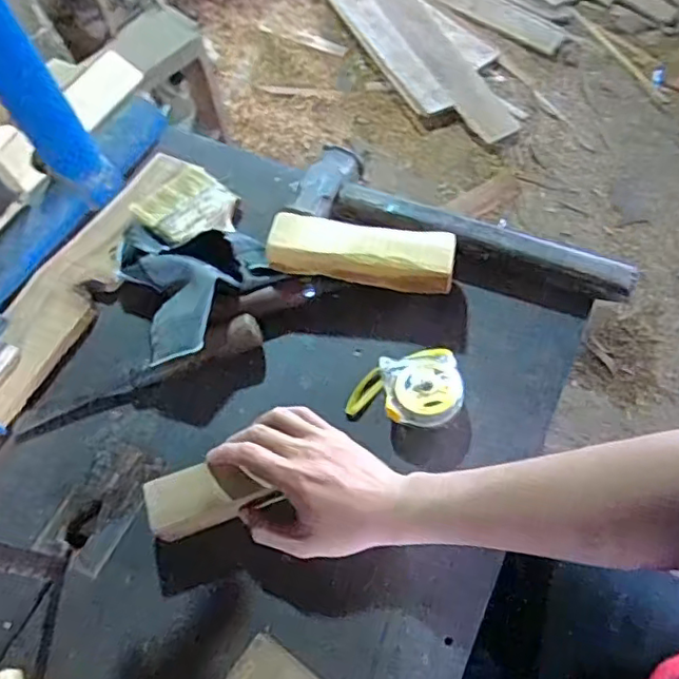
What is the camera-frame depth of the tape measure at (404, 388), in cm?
55.6
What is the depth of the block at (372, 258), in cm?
59.8
